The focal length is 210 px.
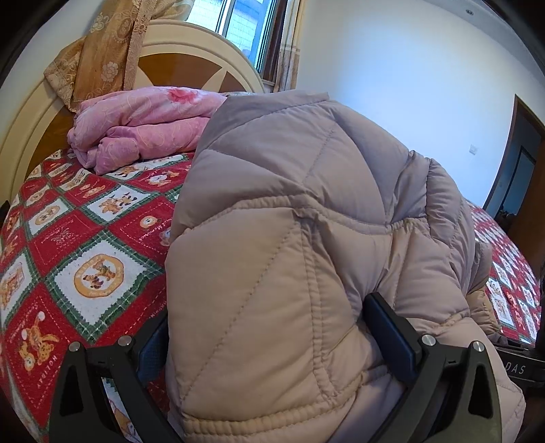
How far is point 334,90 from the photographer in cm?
166.8

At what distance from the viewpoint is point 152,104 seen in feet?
1.095

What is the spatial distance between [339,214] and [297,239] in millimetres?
29

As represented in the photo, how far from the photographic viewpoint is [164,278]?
152mm

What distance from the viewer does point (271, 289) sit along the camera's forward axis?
0.242 feet

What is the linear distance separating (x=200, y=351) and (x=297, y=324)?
3.7 centimetres

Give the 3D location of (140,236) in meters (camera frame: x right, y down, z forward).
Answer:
(-0.136, 0.002, 0.184)

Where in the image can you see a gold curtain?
(102, 44)

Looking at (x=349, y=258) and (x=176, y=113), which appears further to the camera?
(x=176, y=113)

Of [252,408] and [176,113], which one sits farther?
[176,113]

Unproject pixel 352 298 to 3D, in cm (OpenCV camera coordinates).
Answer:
(3.8, 3.1, 9.4)

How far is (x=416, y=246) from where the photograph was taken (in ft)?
0.377

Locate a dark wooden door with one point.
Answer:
[529, 230]

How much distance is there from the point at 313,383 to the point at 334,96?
7.392ft

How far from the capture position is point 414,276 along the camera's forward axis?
0.105 meters

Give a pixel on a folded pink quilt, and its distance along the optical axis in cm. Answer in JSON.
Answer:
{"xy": [142, 125], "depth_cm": 33.6}

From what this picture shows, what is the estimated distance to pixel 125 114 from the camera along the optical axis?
295mm

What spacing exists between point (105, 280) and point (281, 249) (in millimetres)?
153

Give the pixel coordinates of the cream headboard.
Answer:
(204, 38)

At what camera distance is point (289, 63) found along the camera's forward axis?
1.350 meters

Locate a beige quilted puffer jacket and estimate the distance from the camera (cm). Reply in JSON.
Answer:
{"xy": [306, 204], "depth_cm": 9.1}

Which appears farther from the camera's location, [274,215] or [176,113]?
[176,113]

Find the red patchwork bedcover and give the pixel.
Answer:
(84, 239)
